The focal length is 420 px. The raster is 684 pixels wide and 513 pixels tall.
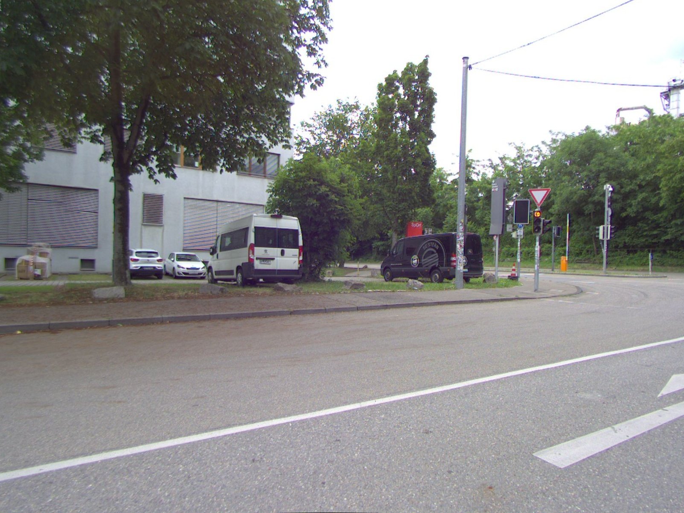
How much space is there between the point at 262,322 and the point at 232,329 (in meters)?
0.97

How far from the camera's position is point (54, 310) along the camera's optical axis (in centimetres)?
867

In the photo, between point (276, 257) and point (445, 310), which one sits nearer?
point (445, 310)

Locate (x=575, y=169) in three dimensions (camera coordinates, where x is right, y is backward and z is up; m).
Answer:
(21.65, -39.71, 7.74)

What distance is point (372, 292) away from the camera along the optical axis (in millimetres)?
13932

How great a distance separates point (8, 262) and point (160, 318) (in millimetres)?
20606

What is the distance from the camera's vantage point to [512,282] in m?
19.5

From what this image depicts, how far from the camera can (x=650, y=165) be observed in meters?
35.2

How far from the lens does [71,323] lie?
7962mm

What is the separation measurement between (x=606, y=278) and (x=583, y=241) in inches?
809

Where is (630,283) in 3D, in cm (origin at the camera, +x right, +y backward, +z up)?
(1387, -2064, -124)

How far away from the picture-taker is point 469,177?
59.6 metres

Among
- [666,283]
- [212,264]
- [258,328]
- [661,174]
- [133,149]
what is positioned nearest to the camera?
[258,328]

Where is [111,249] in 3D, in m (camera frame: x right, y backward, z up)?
(-6.66, -12.00, 0.20)

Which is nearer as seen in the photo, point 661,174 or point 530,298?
point 530,298

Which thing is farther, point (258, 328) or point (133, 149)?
point (133, 149)

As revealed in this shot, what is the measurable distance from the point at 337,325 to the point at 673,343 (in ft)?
19.7

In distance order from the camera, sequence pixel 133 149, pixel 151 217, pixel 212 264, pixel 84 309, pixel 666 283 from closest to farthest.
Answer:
pixel 84 309 < pixel 133 149 < pixel 212 264 < pixel 666 283 < pixel 151 217

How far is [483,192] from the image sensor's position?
53.0m

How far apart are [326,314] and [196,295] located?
12.7 ft

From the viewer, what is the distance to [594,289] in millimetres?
17774

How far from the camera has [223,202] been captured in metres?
29.6

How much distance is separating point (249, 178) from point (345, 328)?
24.3 m
